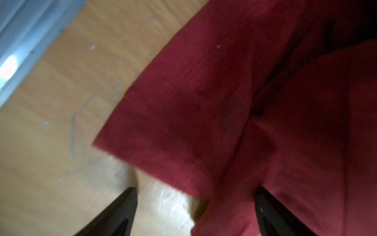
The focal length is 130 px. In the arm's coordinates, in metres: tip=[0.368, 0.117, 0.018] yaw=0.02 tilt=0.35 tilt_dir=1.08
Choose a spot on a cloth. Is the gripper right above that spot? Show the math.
Cloth: pixel (224, 102)
Where the gripper would land: (187, 185)
Error right in the image ~ 0.027 m
Error up in the image ~ 0.059 m
Image right, in the arm's axes = (cos(yaw), sin(yaw)) = (cos(0.02), sin(0.02)) = (1.000, 0.020)
Image up, in the arm's axes = (-sin(yaw), cos(yaw)) = (-0.020, 1.000)
Move = error right * image right + error up * image up = 0.027 * (1.000, 0.020) + 0.059 * (-0.020, 1.000) = (0.026, 0.060) m
New position = tip + move = (0.368, 0.117) + (0.026, 0.060) = (0.394, 0.177) m
Length of the move = sqrt(0.026**2 + 0.060**2) = 0.065 m
Lined up (within 0.02 m)? 0.065 >= 0.02, so no
